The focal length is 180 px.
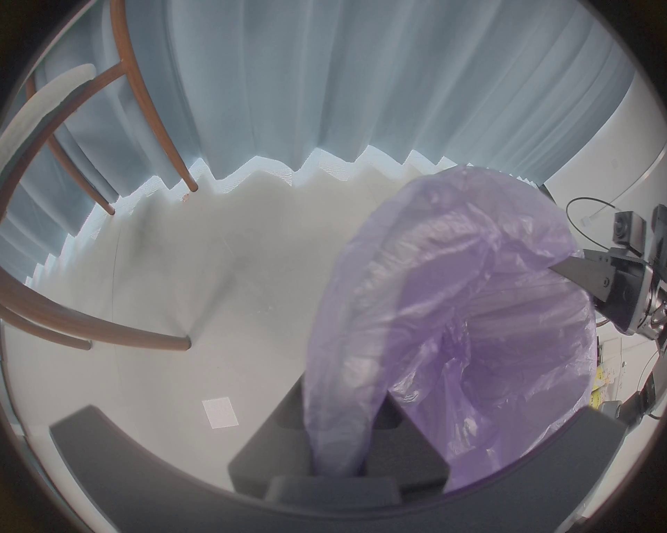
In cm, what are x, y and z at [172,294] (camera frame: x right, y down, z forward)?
(-37.5, 6.6, 32.6)

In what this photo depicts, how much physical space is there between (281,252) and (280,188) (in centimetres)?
20.2

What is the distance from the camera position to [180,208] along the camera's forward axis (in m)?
0.397

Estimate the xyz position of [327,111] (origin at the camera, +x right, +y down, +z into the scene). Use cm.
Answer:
(-1.7, -42.7, 39.9)

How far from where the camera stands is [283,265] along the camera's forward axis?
405mm

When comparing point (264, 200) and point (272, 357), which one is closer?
point (272, 357)

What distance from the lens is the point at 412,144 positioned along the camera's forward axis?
49.8 cm

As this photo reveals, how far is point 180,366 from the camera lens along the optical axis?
27.9 cm

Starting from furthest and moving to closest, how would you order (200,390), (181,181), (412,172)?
(412,172), (181,181), (200,390)

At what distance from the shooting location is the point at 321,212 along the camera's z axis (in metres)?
0.475

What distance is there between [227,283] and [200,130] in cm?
35.2

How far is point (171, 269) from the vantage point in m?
0.343

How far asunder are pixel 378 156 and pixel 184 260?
72.2 cm

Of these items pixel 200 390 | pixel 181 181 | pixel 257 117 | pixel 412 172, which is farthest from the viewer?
pixel 412 172

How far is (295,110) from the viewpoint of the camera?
0.310 m

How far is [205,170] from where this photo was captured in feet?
1.475

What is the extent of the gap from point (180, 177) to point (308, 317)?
52.2cm

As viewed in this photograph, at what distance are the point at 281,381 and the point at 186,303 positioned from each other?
0.886 ft

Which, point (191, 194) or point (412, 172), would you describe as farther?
point (412, 172)

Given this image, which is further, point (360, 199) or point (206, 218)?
point (360, 199)

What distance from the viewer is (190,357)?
29.2 centimetres

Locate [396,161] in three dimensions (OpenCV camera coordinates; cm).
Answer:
(24.8, -41.3, 62.5)

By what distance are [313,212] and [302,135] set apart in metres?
0.206
